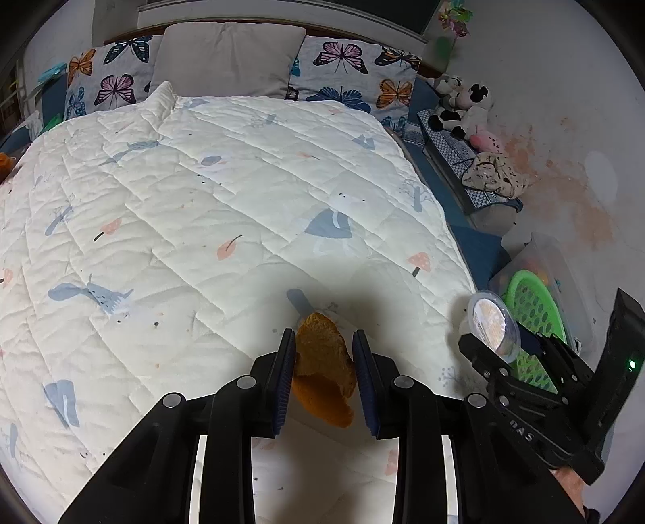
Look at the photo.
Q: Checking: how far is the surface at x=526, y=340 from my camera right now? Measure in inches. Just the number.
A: 6.5
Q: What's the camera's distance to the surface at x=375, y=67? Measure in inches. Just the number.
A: 28.7
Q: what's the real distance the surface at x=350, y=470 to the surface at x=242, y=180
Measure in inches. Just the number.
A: 10.6
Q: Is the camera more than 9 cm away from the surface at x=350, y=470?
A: Yes.
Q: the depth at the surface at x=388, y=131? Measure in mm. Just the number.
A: 401
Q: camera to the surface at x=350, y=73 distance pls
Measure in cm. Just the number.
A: 73.6
